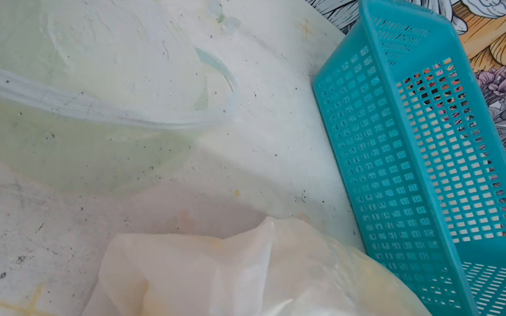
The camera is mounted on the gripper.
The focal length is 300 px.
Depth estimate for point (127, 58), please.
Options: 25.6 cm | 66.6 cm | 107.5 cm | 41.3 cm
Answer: 25.6 cm
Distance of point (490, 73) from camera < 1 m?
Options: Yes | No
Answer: Yes
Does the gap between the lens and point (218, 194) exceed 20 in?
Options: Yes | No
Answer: No
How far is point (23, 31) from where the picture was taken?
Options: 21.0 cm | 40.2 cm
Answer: 21.0 cm
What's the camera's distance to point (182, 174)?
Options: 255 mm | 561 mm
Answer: 255 mm
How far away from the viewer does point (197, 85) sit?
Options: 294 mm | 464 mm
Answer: 294 mm
